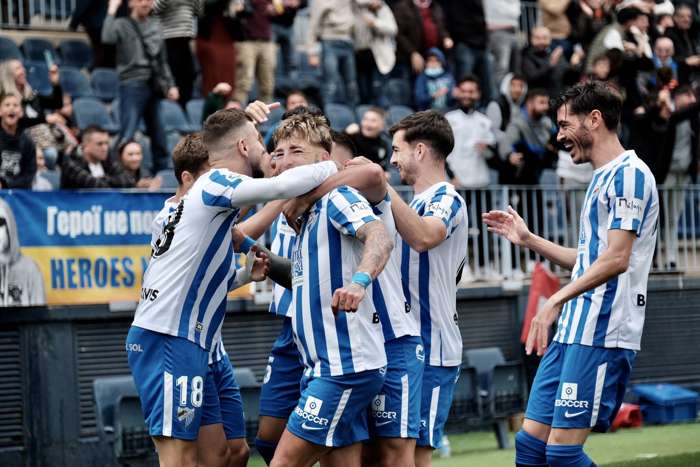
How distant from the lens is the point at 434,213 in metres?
5.11

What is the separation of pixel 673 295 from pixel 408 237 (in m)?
8.38

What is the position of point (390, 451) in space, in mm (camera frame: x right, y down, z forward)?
(215, 1175, 4797)

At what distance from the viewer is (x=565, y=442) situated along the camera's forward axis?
493 centimetres

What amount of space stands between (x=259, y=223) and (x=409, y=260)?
1.01 meters

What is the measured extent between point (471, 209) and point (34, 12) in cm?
805

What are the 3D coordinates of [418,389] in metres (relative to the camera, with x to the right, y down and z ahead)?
(0.38, 0.86, 4.91)

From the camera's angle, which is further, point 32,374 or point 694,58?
point 694,58

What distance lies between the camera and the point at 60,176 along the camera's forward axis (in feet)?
30.5

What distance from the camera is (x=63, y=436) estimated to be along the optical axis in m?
8.26

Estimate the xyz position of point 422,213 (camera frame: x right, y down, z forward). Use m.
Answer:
(0.43, -0.12, 5.25)

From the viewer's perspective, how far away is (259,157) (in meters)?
5.01

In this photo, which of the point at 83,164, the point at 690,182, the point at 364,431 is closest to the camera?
the point at 364,431

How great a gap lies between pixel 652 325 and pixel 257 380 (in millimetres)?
5633

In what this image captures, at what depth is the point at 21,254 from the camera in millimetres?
8141

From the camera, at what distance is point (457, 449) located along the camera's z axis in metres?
9.69

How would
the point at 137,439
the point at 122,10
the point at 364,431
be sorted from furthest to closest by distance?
the point at 122,10, the point at 137,439, the point at 364,431

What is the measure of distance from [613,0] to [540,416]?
13.1 meters

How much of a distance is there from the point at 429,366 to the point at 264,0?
28.0 feet

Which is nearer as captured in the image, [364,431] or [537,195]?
[364,431]

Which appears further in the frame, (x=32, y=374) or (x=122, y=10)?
(x=122, y=10)

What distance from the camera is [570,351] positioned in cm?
504

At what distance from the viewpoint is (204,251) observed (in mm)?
4812
